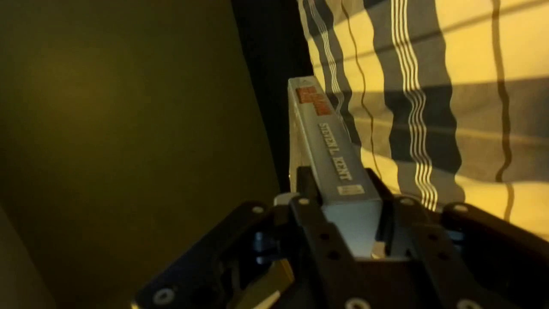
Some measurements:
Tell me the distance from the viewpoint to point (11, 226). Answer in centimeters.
Point (11, 226) sits about 203 cm away.
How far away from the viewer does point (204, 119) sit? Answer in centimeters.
Around 225 cm.
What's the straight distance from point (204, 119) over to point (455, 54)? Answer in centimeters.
196 cm or so.
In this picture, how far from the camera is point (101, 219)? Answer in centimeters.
That's 219 cm.
